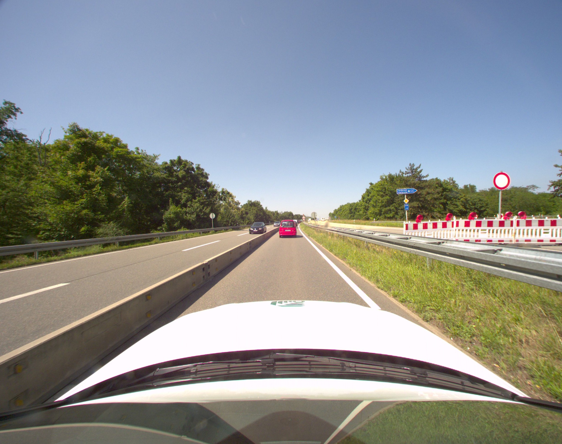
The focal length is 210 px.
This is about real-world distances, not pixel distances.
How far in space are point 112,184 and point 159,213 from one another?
45.3ft

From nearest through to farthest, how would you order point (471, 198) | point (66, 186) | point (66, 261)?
point (66, 261)
point (66, 186)
point (471, 198)

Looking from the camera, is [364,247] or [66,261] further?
[66,261]

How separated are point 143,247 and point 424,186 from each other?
47.1m

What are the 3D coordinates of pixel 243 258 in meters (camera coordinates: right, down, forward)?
(-1.72, 1.55, 8.72)

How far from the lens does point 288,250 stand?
35.9 ft

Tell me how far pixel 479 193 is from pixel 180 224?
73.3 metres

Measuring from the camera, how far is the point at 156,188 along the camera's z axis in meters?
31.8

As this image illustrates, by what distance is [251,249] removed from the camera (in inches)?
449

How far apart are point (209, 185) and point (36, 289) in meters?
34.2

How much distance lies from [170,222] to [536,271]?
104ft

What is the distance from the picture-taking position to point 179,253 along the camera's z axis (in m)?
10.4

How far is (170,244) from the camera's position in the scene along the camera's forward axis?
14764 mm

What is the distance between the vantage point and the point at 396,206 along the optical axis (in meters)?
43.3

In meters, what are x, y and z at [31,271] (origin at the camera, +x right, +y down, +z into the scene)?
(-8.22, 1.64, 6.81)

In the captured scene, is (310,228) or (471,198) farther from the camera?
(471,198)

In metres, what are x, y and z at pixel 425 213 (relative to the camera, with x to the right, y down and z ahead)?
(26.58, -1.40, 39.76)

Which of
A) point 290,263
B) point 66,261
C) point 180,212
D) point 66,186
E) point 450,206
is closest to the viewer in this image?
point 290,263

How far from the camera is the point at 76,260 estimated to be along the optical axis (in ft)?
29.8

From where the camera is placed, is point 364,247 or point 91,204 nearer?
point 364,247

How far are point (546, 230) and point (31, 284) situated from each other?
22.7 metres

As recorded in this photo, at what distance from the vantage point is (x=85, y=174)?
16.3 metres

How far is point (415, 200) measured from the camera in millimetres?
41826
